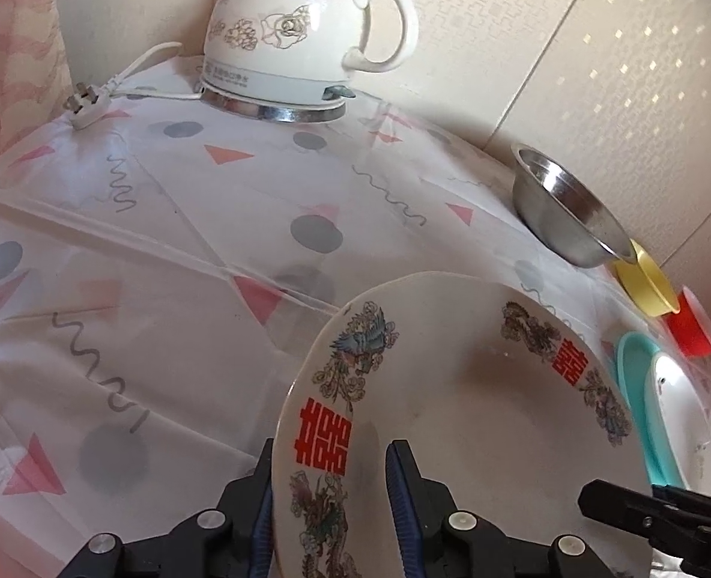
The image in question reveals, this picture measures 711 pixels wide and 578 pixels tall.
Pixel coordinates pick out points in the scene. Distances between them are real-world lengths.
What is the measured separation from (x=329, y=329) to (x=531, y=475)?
0.124m

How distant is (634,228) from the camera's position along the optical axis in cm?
46.4

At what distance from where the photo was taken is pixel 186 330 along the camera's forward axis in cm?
14.2

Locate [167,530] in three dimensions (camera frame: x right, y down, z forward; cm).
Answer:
(-6.1, 7.6, 8.9)

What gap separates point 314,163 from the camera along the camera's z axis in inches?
10.40

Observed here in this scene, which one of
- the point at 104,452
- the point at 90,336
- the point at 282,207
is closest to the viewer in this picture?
the point at 104,452

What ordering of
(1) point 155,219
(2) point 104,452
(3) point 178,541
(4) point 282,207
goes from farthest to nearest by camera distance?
(4) point 282,207 > (1) point 155,219 > (2) point 104,452 > (3) point 178,541

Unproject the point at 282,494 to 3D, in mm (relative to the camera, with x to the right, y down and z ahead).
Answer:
(-18, 51, 82)

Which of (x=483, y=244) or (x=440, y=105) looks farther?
(x=440, y=105)

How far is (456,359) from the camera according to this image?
166 mm

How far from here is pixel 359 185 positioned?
26.2 centimetres

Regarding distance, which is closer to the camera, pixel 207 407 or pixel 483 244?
pixel 207 407

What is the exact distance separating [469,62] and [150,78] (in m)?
0.358

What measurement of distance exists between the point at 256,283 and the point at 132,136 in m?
0.175

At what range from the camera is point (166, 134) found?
0.780 feet

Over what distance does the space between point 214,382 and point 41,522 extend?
0.290 ft

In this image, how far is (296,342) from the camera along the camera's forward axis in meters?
0.157

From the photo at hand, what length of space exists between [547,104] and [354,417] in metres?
0.463

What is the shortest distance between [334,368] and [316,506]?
1.79 inches

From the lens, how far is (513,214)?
0.341 metres

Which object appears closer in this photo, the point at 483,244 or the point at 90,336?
the point at 90,336

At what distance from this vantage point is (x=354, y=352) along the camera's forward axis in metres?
0.129

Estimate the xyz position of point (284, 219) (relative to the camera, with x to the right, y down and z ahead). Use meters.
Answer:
(-0.040, -0.041, 0.210)
